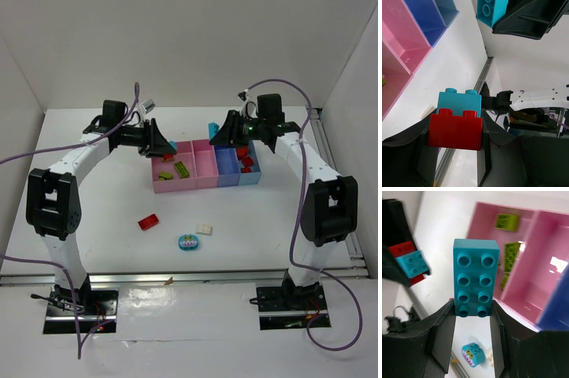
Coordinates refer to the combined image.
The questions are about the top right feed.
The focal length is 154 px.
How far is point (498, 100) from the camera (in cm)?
62.2
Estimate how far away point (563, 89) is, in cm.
47.8
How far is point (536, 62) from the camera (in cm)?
76.1
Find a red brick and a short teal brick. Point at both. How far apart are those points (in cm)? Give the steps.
Red brick: at (454, 134), depth ≈ 9.1 cm
Short teal brick: at (459, 101), depth ≈ 11.2 cm
Offset in the image plane ≈ 1.8 cm
Depth offset = 11.2 − 9.1 = 2.1 cm
Total distance = √(offset in the image plane² + depth offset²) = √(1.8² + 2.1²) = 2.8 cm
